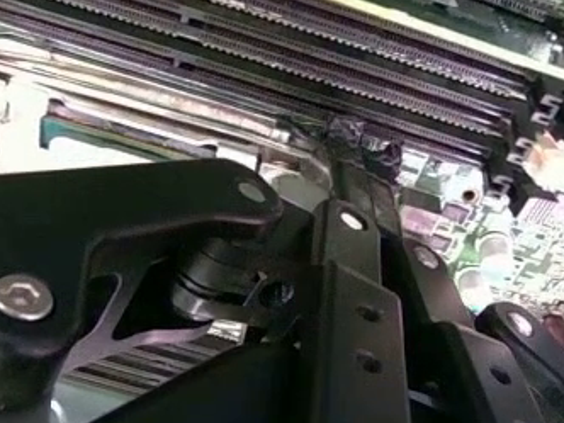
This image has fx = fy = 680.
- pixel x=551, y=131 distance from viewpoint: 5 inches
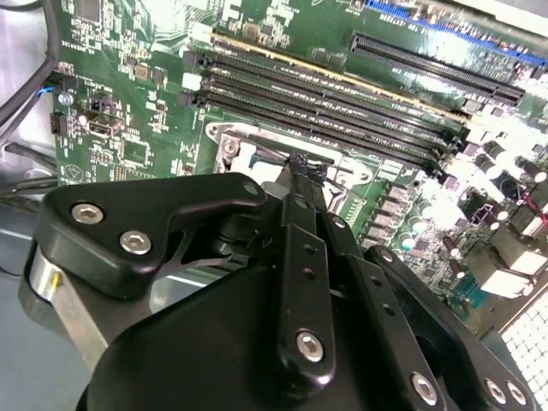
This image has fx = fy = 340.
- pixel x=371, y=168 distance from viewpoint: 8 inches
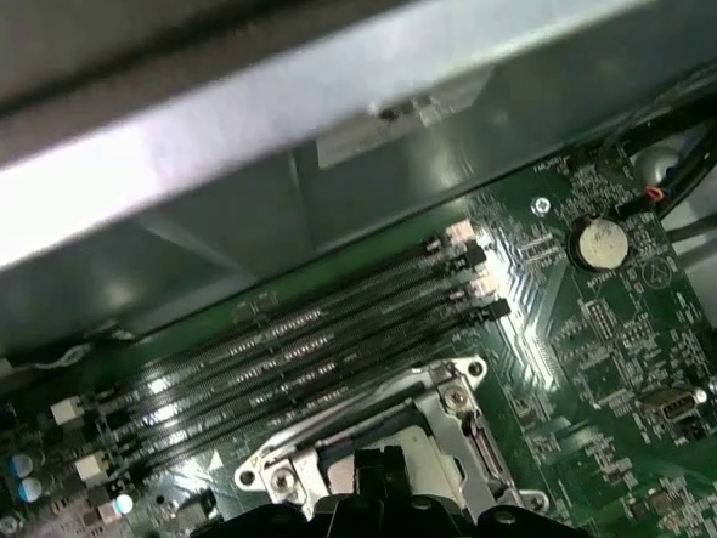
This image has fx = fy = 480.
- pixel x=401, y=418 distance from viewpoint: 7 inches
